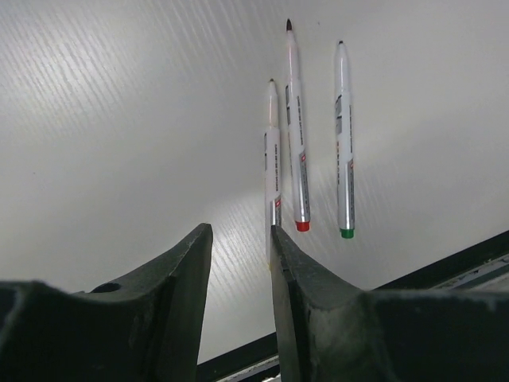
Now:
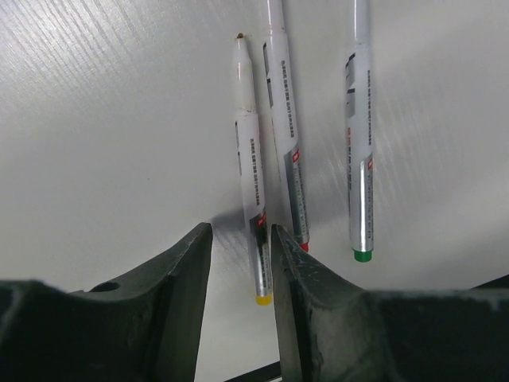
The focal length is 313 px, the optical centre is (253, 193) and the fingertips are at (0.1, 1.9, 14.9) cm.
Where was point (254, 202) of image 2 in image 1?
[274, 189]
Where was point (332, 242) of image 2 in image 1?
[326, 223]
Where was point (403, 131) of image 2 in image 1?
[372, 146]
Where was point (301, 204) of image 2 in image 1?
[306, 192]
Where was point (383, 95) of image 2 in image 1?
[359, 122]
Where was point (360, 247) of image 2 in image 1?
[346, 226]
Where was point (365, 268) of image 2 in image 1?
[349, 243]
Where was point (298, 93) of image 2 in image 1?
[306, 118]
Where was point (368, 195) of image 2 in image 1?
[351, 187]
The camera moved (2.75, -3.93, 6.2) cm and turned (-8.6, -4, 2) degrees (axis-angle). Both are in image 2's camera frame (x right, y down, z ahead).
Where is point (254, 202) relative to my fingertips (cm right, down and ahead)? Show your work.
In image 1: (274, 189)
Lens distortion: small
Corrected for the turn = (274, 189) rotated by (8.6, 4, -2) degrees = (296, 140)
Shift in y = 140 - 202 = -62 px
Pixels from centre = 140 - 193 = -53 px
Depth = (focal length * move down - pixels from centre * move ahead) / shift = (313 * (-3.93) - (-53) * 6.2) / (-62) = (-1230.09 - (-328.6)) / (-62) = -901.49 / (-62) = 14.5 cm
Right of the camera = (x - centre x) * depth / focal length = (254 - 253) * 14.5 / 313 = 0.0 cm
Down from the camera = (y - centre y) * depth / focal length = (202 - 193) * 14.5 / 313 = 0.4 cm
From the fingertips = (right, down, depth) - fingertips = (0.0, 0.4, 14.5) - (0.1, 1.9, 14.9) = (-0.1, -1.5, -0.4) cm
Is that point where the fingertips would close? maybe
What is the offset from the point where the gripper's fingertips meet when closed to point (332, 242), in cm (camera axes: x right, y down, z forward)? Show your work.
In image 1: (326, 223)
Lens distortion: small
Corrected for the turn = (326, 223) rotated by (8.6, 4, -2) degrees = (349, 173)
Shift in y = 173 - 242 = -69 px
Pixels from centre = 173 - 193 = -20 px
Depth = (focal length * move down - pixels from centre * move ahead) / shift = (313 * (-3.93) - (-20) * 6.2) / (-69) = (-1230.09 - (-124)) / (-69) = -1106.09 / (-69) = 16.0 cm
Right of the camera = (x - centre x) * depth / focal length = (332 - 253) * 16.0 / 313 = 4.0 cm
Down from the camera = (y - centre y) * depth / focal length = (242 - 193) * 16.0 / 313 = 2.5 cm
From the fingertips = (right, down, depth) - fingertips = (4.0, 2.5, 16.0) - (0.1, 1.9, 14.9) = (3.9, 0.6, 1.1) cm
Is that point where the fingertips would close? maybe
